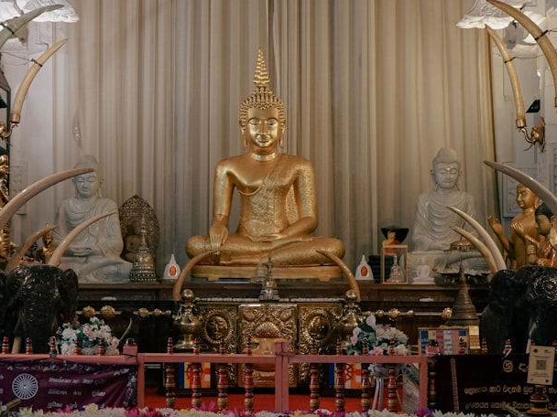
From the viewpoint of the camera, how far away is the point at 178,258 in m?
11.8

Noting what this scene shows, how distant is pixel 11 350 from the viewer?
656cm

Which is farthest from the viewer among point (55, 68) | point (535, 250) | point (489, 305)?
point (55, 68)

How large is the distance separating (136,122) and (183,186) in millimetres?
818

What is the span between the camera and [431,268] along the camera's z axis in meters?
9.91

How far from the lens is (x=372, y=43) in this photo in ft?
38.4

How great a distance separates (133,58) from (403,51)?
2.80 m

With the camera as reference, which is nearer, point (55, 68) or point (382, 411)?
point (382, 411)

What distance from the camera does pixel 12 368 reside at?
5494 mm

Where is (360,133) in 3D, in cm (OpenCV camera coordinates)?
(85, -78, 1173)

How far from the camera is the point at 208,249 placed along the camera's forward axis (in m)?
9.82

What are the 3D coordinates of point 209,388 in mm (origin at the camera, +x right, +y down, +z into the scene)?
(-459, 1193, 7555)

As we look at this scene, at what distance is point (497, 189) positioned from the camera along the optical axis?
462 inches

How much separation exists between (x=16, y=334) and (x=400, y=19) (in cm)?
663

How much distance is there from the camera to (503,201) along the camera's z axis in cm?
1166

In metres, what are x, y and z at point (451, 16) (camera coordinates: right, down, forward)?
(1.79, -2.00, 11.78)

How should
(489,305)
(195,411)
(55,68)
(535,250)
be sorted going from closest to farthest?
(195,411) < (489,305) < (535,250) < (55,68)

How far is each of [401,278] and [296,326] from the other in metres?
1.79

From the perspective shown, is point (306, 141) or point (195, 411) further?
point (306, 141)

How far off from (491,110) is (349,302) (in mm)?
4936

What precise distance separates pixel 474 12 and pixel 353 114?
1761 millimetres

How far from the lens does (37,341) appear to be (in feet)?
20.8

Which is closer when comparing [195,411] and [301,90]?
[195,411]
